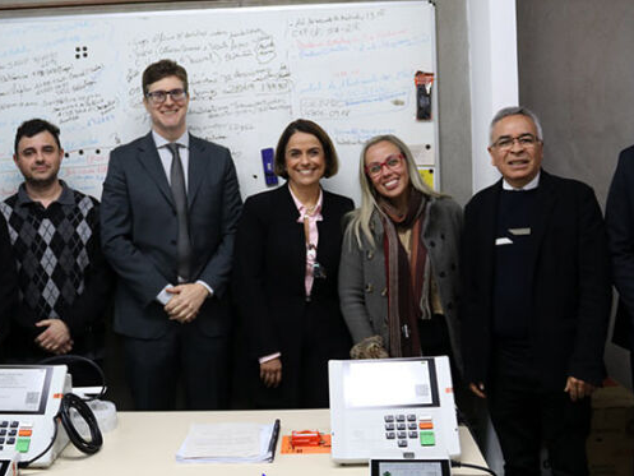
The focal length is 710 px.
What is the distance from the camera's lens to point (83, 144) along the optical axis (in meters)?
3.38

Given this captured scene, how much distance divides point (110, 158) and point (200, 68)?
642 millimetres

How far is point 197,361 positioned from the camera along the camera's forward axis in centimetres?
304

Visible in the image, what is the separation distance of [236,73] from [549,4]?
1541 mm

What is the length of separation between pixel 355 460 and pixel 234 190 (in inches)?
62.0

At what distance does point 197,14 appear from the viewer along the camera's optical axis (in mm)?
3353

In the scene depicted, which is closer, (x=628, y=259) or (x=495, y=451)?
(x=628, y=259)

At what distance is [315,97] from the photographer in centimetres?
340

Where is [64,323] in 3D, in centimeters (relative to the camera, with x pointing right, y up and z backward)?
(-105, -35, -292)

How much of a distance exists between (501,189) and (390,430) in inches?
46.9

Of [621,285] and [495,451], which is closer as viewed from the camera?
[621,285]

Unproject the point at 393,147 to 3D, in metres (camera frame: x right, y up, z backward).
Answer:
(0.30, 0.36, -2.85)

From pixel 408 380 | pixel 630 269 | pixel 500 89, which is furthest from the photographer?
pixel 500 89

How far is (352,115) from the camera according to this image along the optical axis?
3.40 m

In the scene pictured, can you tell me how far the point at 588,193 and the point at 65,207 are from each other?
2105mm

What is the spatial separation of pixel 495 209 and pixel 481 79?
0.83 metres

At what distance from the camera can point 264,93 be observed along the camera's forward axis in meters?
3.39

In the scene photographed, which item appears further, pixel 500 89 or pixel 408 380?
pixel 500 89

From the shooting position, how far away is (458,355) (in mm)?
2819

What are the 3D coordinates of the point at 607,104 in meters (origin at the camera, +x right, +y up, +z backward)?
(1.40, 0.65, -3.51)

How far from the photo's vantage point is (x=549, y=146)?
3518mm

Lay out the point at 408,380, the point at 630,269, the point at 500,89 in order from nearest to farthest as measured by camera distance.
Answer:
the point at 408,380, the point at 630,269, the point at 500,89

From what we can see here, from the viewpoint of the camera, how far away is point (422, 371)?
78.4 inches
